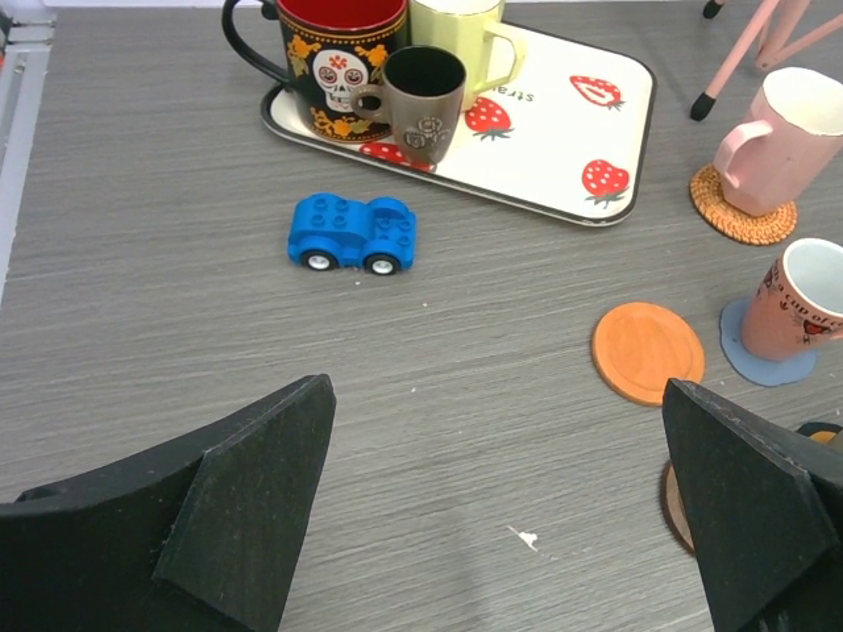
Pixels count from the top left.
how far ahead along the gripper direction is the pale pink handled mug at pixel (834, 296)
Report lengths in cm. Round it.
Approximately 20 cm
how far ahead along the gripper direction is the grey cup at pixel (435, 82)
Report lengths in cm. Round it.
Approximately 39 cm
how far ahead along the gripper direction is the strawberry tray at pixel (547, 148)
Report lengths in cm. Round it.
Approximately 40 cm
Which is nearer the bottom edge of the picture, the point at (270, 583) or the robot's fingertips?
The point at (270, 583)
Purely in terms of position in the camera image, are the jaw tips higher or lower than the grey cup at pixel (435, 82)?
Lower
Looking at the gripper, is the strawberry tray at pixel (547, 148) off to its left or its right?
Right
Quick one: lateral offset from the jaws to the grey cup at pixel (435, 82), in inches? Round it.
2 in to the left
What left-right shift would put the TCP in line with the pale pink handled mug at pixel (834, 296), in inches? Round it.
10 in to the right
